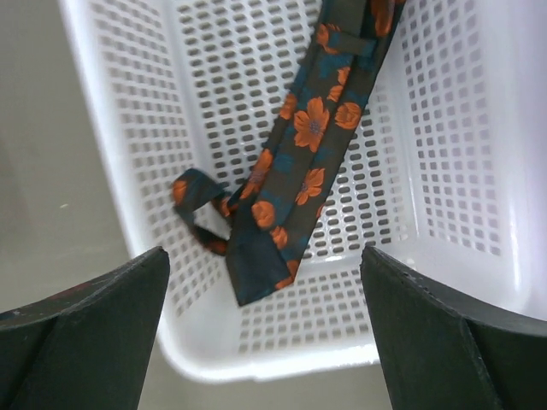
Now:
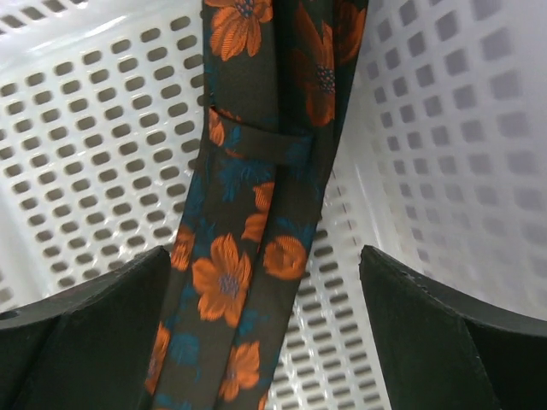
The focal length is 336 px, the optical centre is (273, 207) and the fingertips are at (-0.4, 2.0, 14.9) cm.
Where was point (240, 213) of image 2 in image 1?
[328, 84]
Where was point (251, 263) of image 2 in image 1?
[329, 115]
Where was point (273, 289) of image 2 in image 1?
[338, 134]
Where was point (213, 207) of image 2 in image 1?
[312, 81]
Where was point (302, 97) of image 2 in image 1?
[374, 20]
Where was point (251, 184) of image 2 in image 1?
[337, 68]
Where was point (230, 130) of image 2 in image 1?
[332, 35]
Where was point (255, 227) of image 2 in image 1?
[335, 93]
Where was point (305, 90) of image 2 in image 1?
[376, 17]
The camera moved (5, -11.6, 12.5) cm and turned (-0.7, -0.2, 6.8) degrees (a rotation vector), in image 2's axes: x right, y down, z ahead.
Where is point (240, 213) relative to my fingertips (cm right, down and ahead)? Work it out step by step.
In image 1: (328, 84)
Lens distortion: small
Corrected for the turn = (328, 84) rotated by (0.7, 0.2, -6.8) degrees = (314, 74)
Parallax in y = 74 - 213 = -139 px
Pixels from centre = 74 - 207 = -133 px
Depth = (focal length * move down - pixels from centre * move ahead) / parallax = (336 * (-11.6) - (-133) * 12.5) / (-139) = (-3897.6 - (-1662.5)) / (-139) = -2235.1 / (-139) = 16.1 cm
Right of the camera = (x - centre x) * depth / focal length = (240 - 273) * 16.1 / 336 = -1.6 cm
Down from the camera = (y - centre y) * depth / focal length = (213 - 207) * 16.1 / 336 = 0.3 cm
Offset = (right, down, depth) - fingertips = (-1.6, 0.3, 16.1) - (-0.4, 2.0, 14.9) = (-1.2, -1.7, 1.2) cm
Is that point where the fingertips would close? no
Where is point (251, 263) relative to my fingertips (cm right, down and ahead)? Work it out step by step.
In image 1: (329, 115)
Lens distortion: small
Corrected for the turn = (329, 115) rotated by (0.7, 0.2, -6.8) degrees = (319, 104)
Parallax in y = 104 - 263 = -159 px
Pixels from centre = 104 - 207 = -103 px
Depth = (focal length * move down - pixels from centre * move ahead) / parallax = (336 * (-11.6) - (-103) * 12.5) / (-159) = (-3897.6 - (-1287.5)) / (-159) = -2610.1 / (-159) = 16.4 cm
Right of the camera = (x - centre x) * depth / focal length = (251 - 273) * 16.4 / 336 = -1.1 cm
Down from the camera = (y - centre y) * depth / focal length = (263 - 207) * 16.4 / 336 = 2.7 cm
Offset = (right, down, depth) - fingertips = (-1.1, 2.7, 16.4) - (-0.4, 2.0, 14.9) = (-0.7, 0.7, 1.5) cm
Is that point where the fingertips would close? maybe
